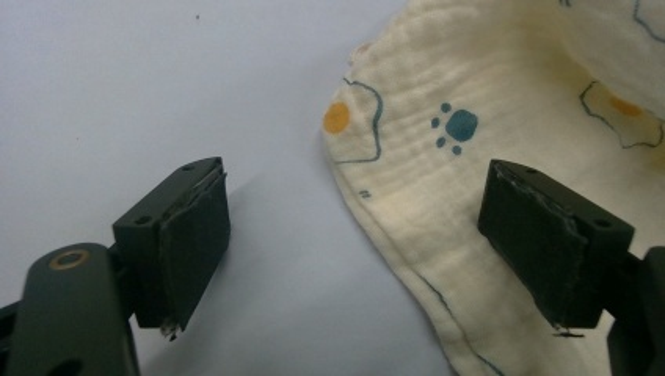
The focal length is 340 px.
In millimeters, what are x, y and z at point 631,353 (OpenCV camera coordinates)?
(53, 29, 60)

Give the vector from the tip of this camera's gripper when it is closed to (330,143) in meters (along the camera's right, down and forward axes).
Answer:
(-0.011, -0.017, 0.005)

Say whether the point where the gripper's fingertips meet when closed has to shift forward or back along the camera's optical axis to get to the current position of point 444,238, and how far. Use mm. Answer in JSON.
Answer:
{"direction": "back", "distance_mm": 19}

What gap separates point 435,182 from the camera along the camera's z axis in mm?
101

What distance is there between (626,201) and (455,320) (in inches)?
2.51

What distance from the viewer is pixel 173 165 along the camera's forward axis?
116mm

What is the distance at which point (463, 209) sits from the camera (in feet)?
0.32

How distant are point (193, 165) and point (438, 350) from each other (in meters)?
0.08

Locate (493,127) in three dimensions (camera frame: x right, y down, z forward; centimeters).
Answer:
(5.1, -1.9, 10.8)

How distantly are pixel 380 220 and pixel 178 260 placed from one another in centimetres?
5.7

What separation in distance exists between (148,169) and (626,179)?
0.502ft

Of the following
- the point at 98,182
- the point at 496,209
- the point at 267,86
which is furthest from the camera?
the point at 267,86

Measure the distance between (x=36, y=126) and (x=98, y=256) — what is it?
0.09m

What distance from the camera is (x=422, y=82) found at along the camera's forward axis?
110 millimetres

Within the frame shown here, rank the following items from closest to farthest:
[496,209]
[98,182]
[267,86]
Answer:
[496,209], [98,182], [267,86]

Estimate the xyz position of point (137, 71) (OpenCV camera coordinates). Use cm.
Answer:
(-7.7, -4.6, 13.4)

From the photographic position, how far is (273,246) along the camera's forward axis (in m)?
0.10

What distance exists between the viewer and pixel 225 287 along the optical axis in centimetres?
9.8

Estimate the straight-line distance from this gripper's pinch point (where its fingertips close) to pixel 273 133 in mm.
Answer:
39

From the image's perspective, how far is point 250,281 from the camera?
3.91 inches

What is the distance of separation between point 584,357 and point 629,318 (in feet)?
0.09

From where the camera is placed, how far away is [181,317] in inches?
2.78

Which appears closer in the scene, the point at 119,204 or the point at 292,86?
the point at 119,204

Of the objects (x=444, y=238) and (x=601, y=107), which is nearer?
(x=444, y=238)

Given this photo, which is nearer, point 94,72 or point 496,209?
point 496,209

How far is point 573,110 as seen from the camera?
0.371 ft

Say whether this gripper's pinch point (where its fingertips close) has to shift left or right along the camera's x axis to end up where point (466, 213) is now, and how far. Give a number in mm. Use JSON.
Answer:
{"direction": "right", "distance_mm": 28}
